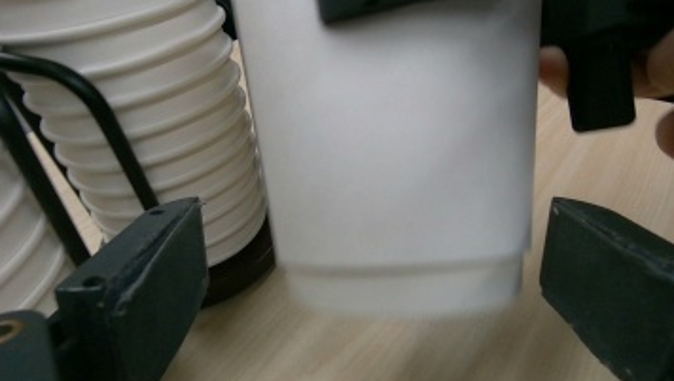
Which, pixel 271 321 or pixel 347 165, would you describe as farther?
pixel 271 321

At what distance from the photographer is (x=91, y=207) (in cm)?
18.3

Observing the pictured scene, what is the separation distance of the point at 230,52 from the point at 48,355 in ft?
0.479

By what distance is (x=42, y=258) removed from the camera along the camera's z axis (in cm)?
13.9

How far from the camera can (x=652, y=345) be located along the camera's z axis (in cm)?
7.7

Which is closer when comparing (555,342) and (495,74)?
(495,74)

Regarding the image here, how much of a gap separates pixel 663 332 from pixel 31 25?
0.187 m

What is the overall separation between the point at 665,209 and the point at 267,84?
0.256 m

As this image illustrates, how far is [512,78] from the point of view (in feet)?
0.250

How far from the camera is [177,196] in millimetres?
176

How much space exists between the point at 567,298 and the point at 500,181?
0.040 meters

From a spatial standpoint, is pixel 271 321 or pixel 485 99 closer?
pixel 485 99

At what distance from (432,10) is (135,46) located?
117 mm

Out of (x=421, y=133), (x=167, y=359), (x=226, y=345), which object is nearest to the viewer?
(x=421, y=133)

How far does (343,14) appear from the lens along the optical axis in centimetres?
6.3

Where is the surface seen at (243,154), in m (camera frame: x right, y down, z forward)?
(-0.045, -0.017, 0.198)

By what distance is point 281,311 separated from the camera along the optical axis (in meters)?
0.205

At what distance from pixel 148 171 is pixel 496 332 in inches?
6.53

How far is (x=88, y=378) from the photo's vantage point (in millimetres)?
74

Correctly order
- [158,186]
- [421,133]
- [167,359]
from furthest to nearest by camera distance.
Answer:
1. [158,186]
2. [167,359]
3. [421,133]

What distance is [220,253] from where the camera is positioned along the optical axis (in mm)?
205

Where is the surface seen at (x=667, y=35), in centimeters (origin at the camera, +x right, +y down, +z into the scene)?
(7.5, -3.5, 9.1)

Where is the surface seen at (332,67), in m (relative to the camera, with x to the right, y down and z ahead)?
(-0.001, -0.020, 0.068)
